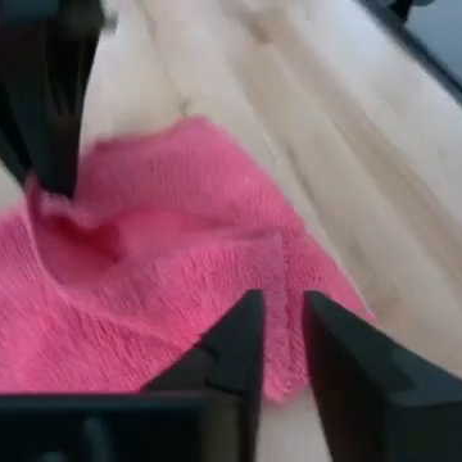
would 2.7 cm of forward travel leave the gripper short of the pink towel at column 67, row 263
Format: JSON
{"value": true}
In the left-right direction, how far is the pink towel at column 67, row 263 from the fingers? (in cm) No need to be exact. Format: JSON Positive means right.
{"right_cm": -8}
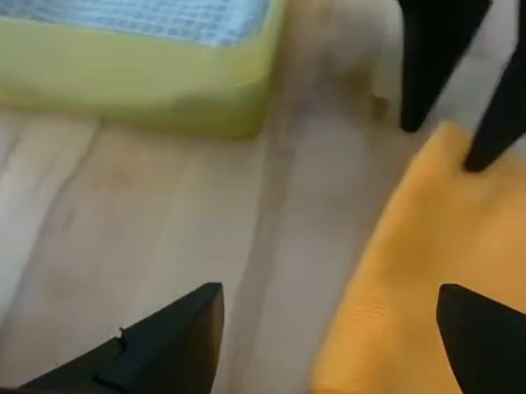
would 25 cm of forward travel leave the gripper short of the yellow bin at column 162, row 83
Format: JSON
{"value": false}
In the left-right direction, how far is the orange microfiber towel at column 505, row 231 from the fingers? (in cm) No need to be exact. Format: JSON Use signs: + is right.
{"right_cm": 8}
